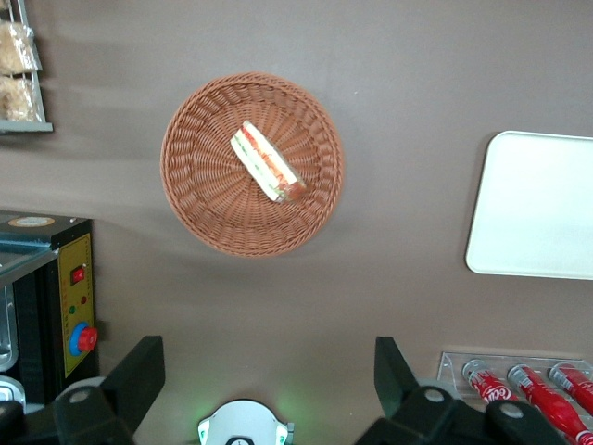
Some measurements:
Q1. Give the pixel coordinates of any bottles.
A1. x=534, y=389

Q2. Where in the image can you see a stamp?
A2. I can't tell, because I don't see any stamp.

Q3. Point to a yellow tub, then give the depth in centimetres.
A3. I don't see a yellow tub.

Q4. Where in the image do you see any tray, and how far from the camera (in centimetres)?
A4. x=534, y=209, 66.6 centimetres

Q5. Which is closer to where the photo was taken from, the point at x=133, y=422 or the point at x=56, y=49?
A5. the point at x=133, y=422

